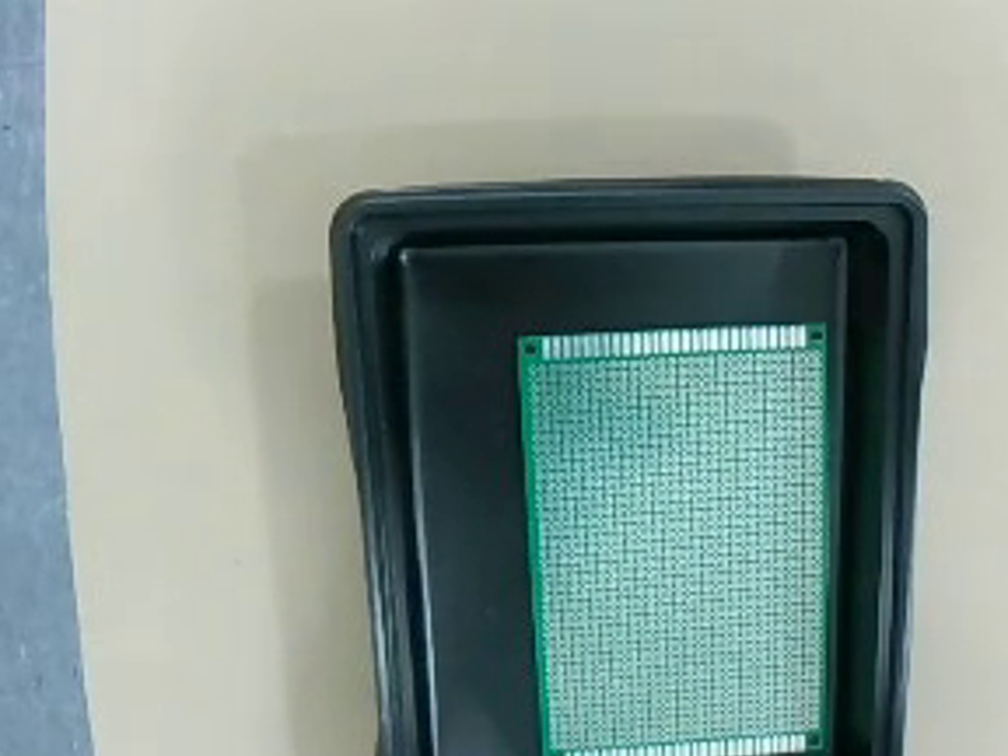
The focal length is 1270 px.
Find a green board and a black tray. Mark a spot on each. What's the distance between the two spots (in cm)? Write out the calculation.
Green board: at (677, 442), depth ~ 32.1 cm
Black tray: at (453, 281), depth ~ 30.6 cm
Offset across the image ~ 6.8 cm
Depth offset = 32.1 - 30.6 = 1.5 cm
Straight-line distance = sqrt(offset across the image**2 + depth offset**2) = sqrt(6.8**2 + 1.5**2) = 7.0 cm
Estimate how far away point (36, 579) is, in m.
1.209
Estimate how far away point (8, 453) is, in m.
1.171
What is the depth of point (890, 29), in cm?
29.7
